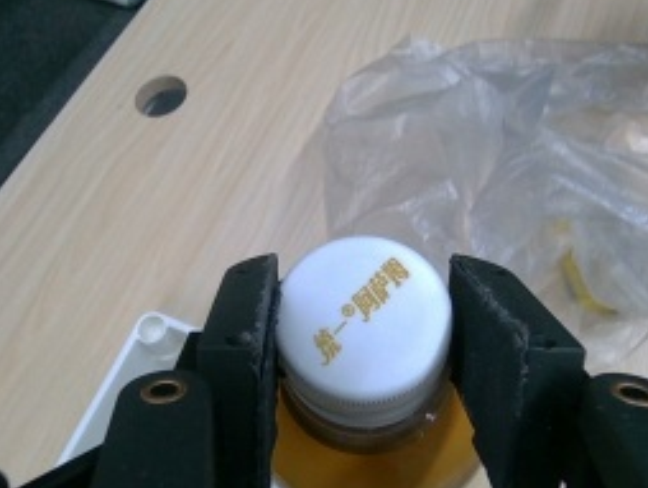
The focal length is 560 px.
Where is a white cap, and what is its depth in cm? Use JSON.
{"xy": [363, 333], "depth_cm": 9.0}
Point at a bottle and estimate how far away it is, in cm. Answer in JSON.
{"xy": [373, 461], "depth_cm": 10.4}
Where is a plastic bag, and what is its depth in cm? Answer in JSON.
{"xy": [521, 154], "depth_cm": 26.1}
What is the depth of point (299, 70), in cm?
49.7
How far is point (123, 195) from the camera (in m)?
0.46
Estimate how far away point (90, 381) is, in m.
0.39
